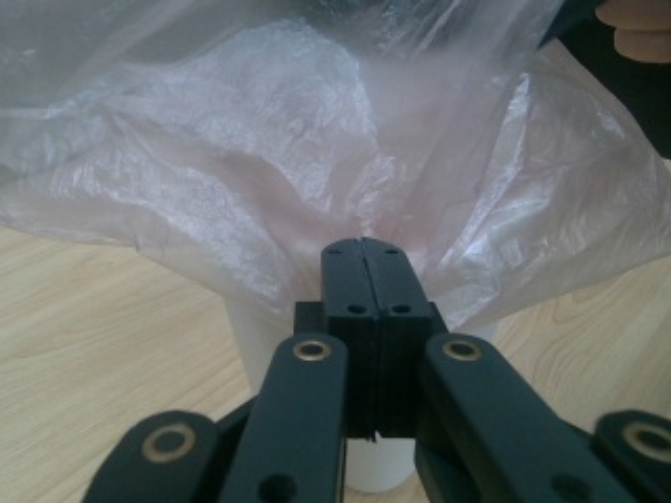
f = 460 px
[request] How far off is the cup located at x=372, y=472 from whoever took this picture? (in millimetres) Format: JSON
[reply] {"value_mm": 212}
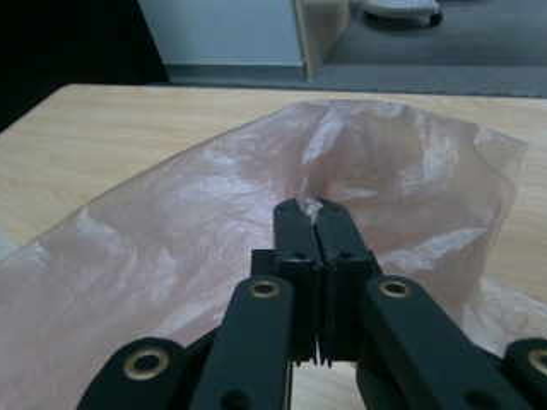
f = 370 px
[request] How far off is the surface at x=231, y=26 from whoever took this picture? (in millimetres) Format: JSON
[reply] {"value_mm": 1599}
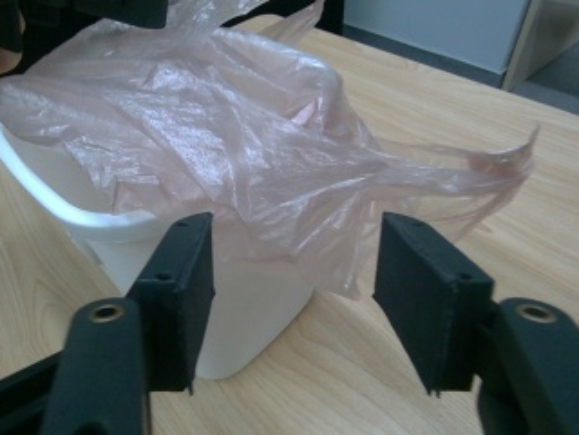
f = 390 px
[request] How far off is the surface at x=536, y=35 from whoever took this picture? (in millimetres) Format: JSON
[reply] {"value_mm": 1372}
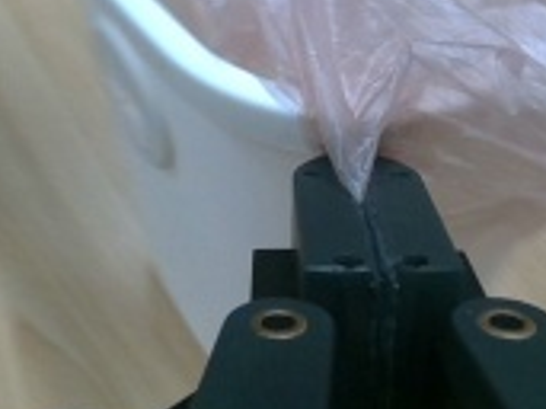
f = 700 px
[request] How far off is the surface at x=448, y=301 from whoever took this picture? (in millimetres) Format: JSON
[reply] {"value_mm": 81}
